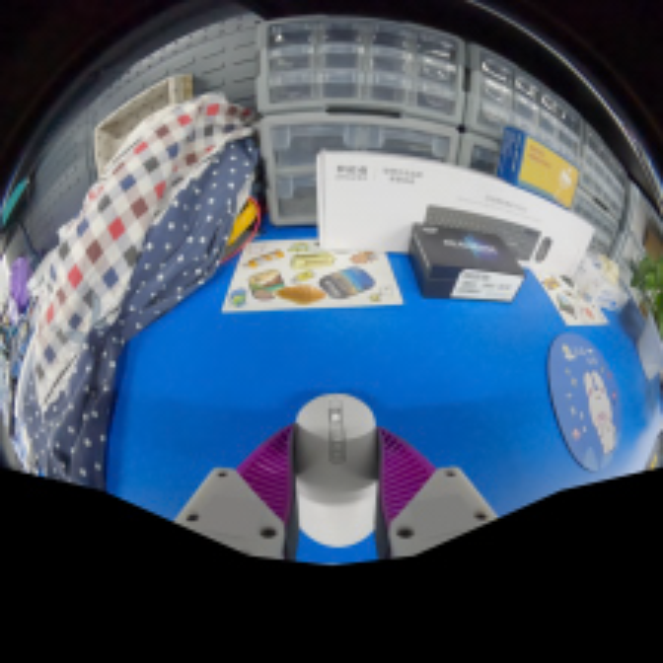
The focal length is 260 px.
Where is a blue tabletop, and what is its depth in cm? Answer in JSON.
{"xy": [445, 356], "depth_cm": 24.3}
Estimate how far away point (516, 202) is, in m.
0.264
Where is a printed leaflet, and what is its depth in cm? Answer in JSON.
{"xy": [312, 279], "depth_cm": 31.3}
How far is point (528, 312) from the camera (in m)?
0.287
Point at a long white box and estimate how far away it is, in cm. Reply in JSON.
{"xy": [415, 193], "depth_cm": 28.0}
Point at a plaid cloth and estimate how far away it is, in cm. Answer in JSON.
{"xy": [134, 238], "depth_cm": 20.9}
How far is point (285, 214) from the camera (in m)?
0.370
